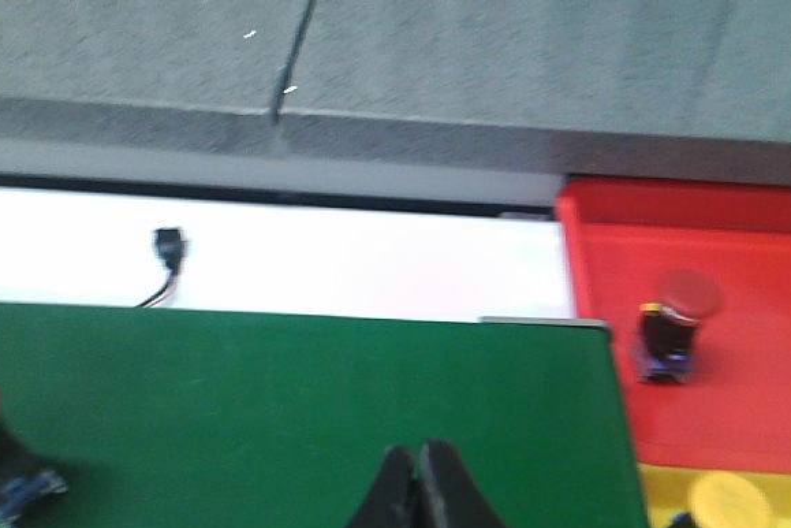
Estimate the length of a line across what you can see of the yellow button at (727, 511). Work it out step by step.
Physical span ≈ 3.7 cm
Edges: (690, 511), (772, 511)
Apparent span = 772 - 690 = 82 px
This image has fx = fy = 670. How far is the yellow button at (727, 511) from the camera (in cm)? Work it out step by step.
Distance = focal length * physical span / apparent span = 670 * 3.7 / 82 = 30.2 cm
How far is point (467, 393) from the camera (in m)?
0.36
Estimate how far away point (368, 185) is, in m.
0.55
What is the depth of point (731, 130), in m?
0.49
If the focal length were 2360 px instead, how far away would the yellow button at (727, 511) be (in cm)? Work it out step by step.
Distance = focal length * physical span / apparent span = 2360 * 3.7 / 82 = 106.5 cm
